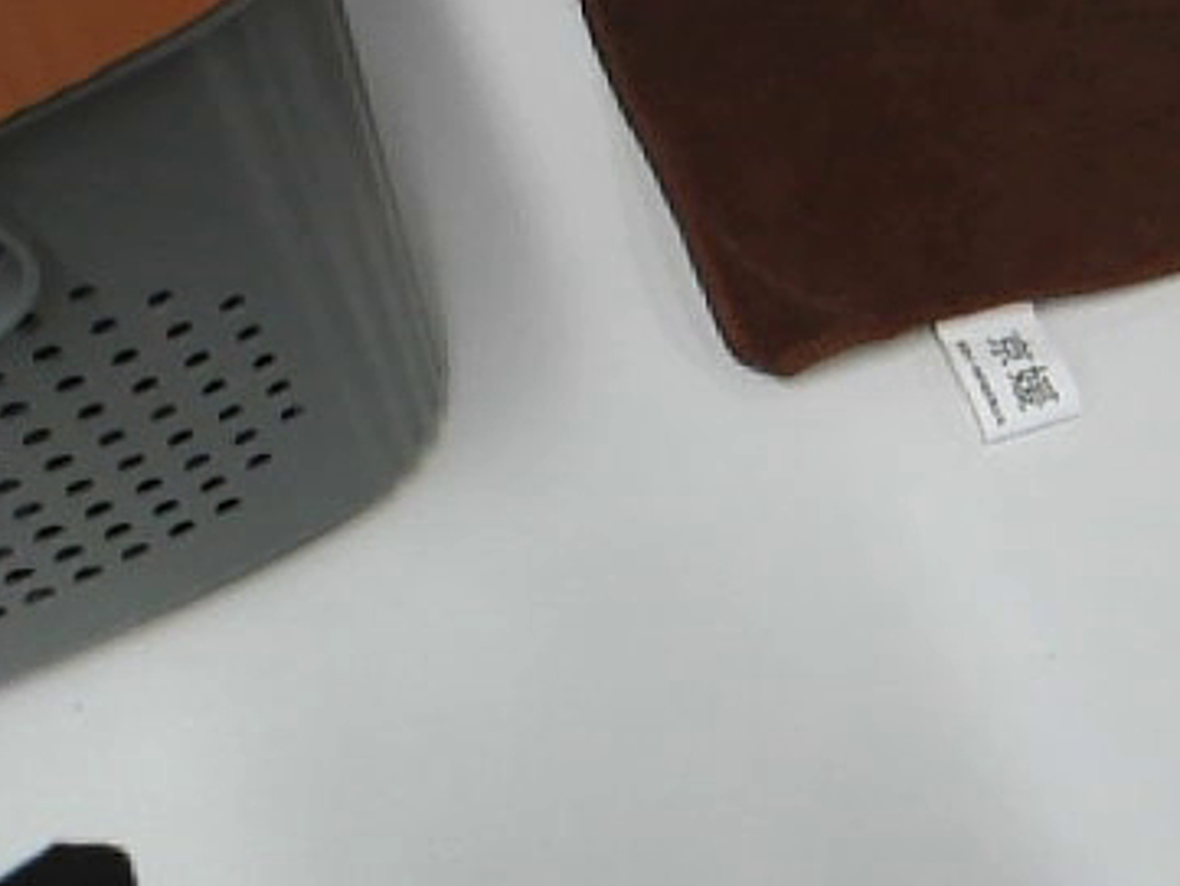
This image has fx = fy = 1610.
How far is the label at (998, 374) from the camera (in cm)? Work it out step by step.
True size: about 2.5 cm
Edges: (964, 391), (1053, 349)
Size in pixels = sqrt((1053 - 964)^2 + (391 - 349)^2) = 98 px
Distance = focal length * true size / size in pixels = 1610 * 2.5 / 98 = 41.1 cm
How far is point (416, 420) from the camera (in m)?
0.377
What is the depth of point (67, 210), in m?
0.252
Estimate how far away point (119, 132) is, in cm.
24.4
